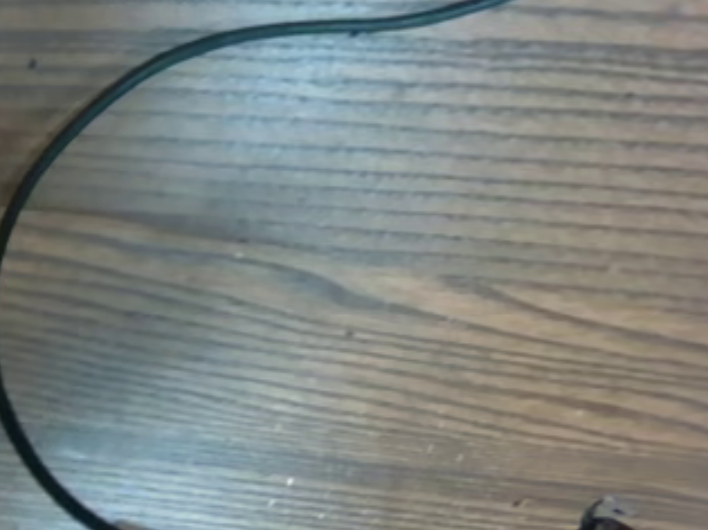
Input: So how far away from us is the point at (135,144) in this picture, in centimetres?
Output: ~22.2 centimetres
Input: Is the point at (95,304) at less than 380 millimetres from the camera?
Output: Yep
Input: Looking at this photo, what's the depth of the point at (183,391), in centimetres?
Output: ~24.6 centimetres
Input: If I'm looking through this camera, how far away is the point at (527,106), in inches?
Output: ~10.1 inches
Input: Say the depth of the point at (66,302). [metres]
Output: ~0.227 metres
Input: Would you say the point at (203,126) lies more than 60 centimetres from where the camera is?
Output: Nope
